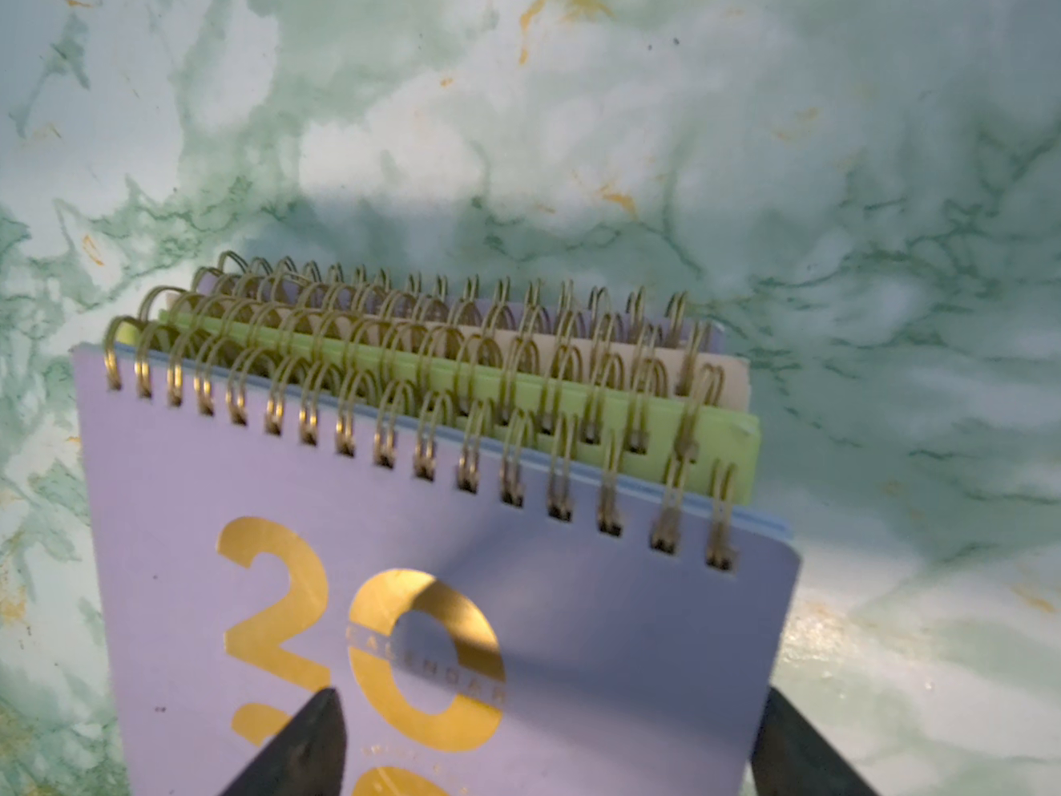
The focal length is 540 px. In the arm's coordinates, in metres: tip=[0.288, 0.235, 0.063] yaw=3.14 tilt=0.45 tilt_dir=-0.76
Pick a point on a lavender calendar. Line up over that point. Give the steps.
Lavender calendar: pixel (605, 624)
Going straight down, the gripper lands at: (536, 714)
Gap right in the image ≈ 0.012 m
Gap up in the image ≈ 0.019 m
Image right, in the arm's axes = (cos(yaw), sin(yaw)) = (cos(3.14), sin(3.14)) = (-1.000, 0.002)
Image up, in the arm's axes = (-sin(yaw), cos(yaw)) = (-0.002, -1.000)
Move = gap right × image right + gap up × image up = 0.012 × (-1.000, 0.002) + 0.019 × (-0.002, -1.000) = (-0.012, -0.019) m
Goal = tip + move = (0.288, 0.235) + (-0.012, -0.019) = (0.276, 0.216) m
Length of the move = √((-0.012)² + (-0.019)²) = 0.022 m
Lined up before the move (within 0.02 m)? 0.022 ≥ 0.02, so no
